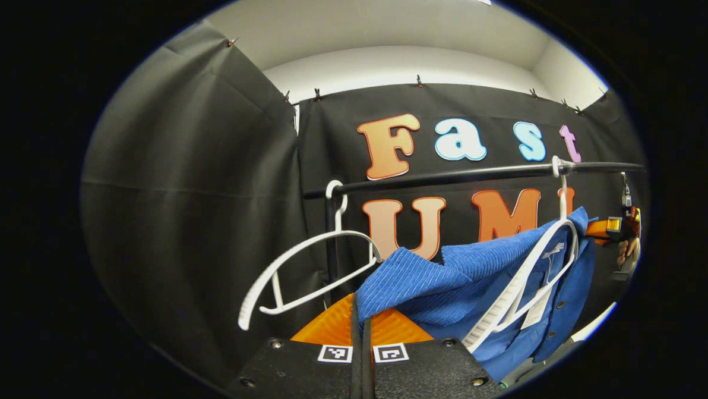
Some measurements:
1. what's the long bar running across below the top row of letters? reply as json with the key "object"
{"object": "clothes rail"}
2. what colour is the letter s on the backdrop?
light blue
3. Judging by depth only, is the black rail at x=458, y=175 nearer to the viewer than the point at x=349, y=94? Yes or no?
yes
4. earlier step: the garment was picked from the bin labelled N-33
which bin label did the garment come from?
N-33
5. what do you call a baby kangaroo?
a joey
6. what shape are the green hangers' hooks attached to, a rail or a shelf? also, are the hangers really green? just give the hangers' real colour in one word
white
